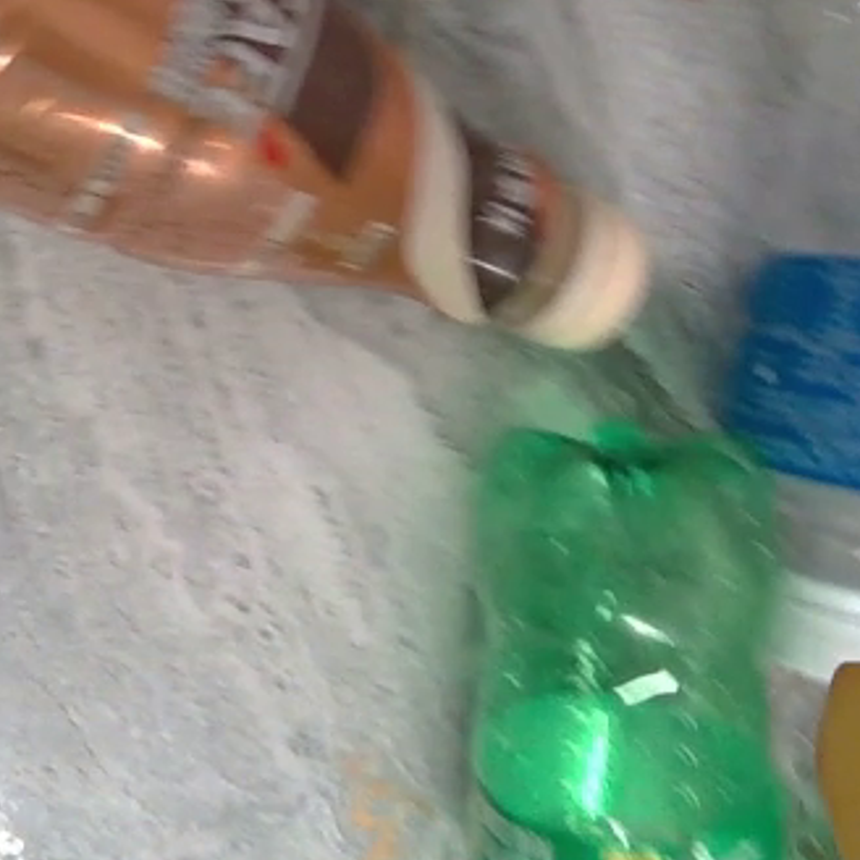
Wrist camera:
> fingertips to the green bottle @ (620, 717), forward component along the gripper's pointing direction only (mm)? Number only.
73
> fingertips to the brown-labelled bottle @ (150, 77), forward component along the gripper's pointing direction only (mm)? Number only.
84
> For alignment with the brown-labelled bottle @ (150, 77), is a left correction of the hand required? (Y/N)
Y
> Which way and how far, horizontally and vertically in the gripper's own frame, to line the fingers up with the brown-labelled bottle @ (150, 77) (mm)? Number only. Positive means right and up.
(-30, 41)
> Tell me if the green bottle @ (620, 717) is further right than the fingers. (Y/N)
Y
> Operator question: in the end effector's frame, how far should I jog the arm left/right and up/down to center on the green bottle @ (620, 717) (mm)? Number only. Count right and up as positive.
(49, -74)
